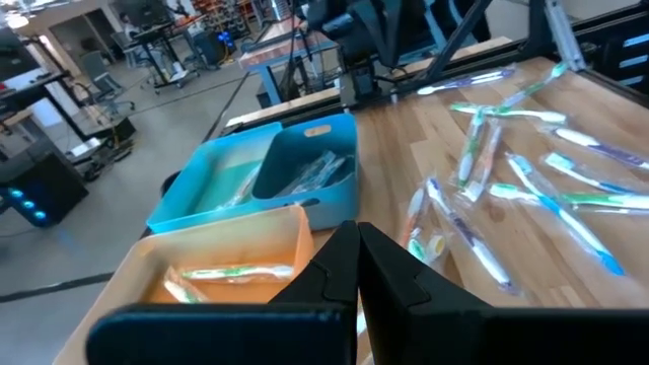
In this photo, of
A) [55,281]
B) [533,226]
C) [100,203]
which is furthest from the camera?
[100,203]

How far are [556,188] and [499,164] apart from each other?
8.2 centimetres

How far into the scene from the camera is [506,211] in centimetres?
38.2

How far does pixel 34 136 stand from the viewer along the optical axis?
3512mm

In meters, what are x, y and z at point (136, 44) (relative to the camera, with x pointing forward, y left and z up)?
(5.159, 3.018, 2.240)

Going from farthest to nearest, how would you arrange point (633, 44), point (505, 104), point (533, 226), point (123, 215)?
point (123, 215) > point (633, 44) > point (505, 104) > point (533, 226)

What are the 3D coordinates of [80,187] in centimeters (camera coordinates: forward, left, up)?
(321.6, 243.5, -1.9)

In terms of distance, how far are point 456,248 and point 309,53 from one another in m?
1.500

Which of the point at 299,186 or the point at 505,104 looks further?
the point at 505,104

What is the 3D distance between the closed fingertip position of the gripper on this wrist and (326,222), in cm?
32.9

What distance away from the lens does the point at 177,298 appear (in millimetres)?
424

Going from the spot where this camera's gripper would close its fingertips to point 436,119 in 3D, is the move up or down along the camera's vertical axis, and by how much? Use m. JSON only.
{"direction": "up", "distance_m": 0.140}

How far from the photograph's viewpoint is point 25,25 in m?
4.221

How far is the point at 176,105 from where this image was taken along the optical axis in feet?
15.994

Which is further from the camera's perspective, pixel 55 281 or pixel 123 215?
pixel 123 215

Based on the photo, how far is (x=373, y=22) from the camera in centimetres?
34.9

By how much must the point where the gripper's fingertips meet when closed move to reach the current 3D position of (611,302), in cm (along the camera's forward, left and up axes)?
(16.2, -22.9, -7.9)

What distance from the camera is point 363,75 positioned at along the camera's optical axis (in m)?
0.710

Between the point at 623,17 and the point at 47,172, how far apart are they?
12.732ft

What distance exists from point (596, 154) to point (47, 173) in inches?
150.75

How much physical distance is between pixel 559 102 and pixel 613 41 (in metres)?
0.281

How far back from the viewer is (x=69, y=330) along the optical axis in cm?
174.6

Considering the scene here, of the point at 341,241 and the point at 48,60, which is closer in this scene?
the point at 341,241

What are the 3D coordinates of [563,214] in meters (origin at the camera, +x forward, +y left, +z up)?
(0.344, -0.250, -0.031)

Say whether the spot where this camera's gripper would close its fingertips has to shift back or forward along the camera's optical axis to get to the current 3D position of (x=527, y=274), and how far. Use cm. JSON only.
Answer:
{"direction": "forward", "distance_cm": 20.4}

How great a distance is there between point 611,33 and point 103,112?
5.729 m

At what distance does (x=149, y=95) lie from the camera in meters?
5.480
